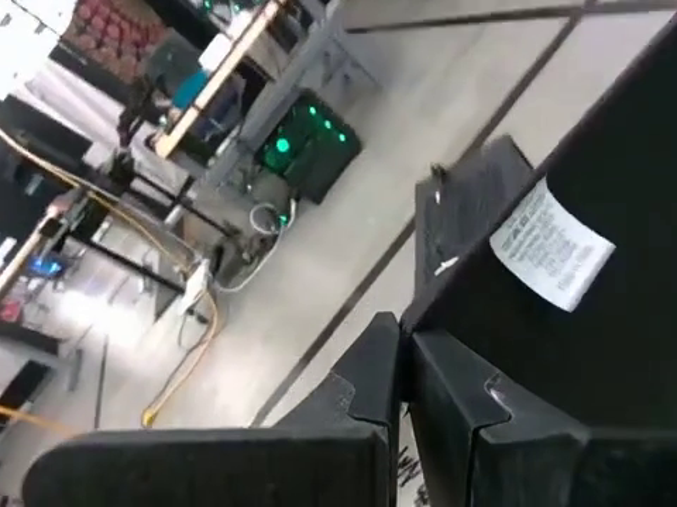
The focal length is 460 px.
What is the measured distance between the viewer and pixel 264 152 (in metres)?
2.357

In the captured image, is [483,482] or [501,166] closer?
[483,482]

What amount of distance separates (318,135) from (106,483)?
2.345m

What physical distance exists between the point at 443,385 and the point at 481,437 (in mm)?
15

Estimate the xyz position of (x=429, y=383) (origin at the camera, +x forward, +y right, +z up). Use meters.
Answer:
(0.078, 0.016, -0.023)

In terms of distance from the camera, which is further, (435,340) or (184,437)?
(435,340)

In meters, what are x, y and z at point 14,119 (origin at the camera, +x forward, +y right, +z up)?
(2.409, -1.660, 0.691)

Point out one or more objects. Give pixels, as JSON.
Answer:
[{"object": "white tag", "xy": [552, 247]}]

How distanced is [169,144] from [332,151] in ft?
2.883

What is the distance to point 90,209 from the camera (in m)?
2.630

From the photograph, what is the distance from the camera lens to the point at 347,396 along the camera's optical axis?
0.218 ft

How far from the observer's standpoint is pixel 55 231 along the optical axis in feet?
8.599

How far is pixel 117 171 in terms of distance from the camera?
102.05 inches

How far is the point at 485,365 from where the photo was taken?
76 millimetres

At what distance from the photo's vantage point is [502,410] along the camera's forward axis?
0.061 m

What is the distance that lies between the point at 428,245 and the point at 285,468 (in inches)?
35.14

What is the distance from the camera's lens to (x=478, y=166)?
92.2cm
